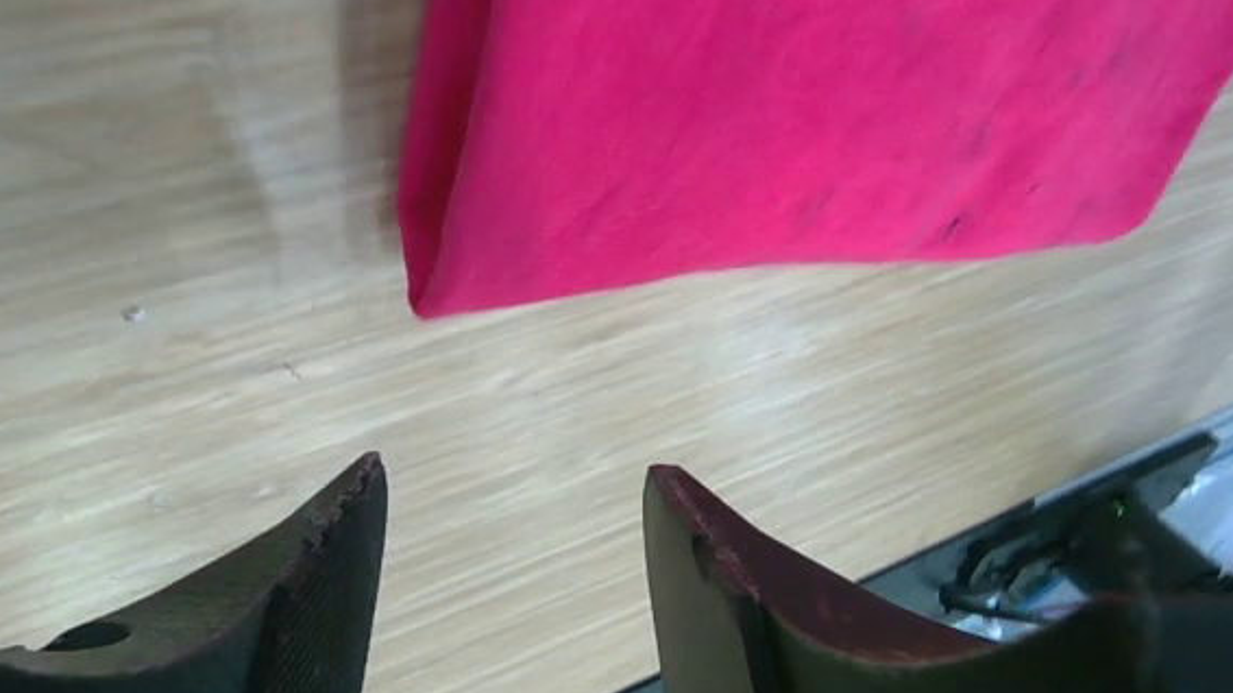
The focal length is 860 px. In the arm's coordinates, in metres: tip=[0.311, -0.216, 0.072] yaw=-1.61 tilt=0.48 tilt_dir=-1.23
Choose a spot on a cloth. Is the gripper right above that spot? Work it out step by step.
Cloth: at (709, 55)
Where the gripper would land: (401, 288)
Error right in the image: about 0.056 m
Error up in the image: about 0.052 m
Image right, in the arm's axes = (cos(yaw), sin(yaw)) = (cos(-1.61), sin(-1.61)) = (-0.039, -0.999)
Image up, in the arm's axes = (-sin(yaw), cos(yaw)) = (0.999, -0.039)
Move = error right * image right + error up * image up = 0.056 * (-0.039, -0.999) + 0.052 * (0.999, -0.039) = (0.050, -0.058) m
Goal = tip + move = (0.311, -0.216) + (0.050, -0.058) = (0.361, -0.274) m
Length of the move = sqrt(0.050^2 + (-0.058)^2) = 0.077 m
Lined up (within 0.02 m)? 0.077 >= 0.02, so no
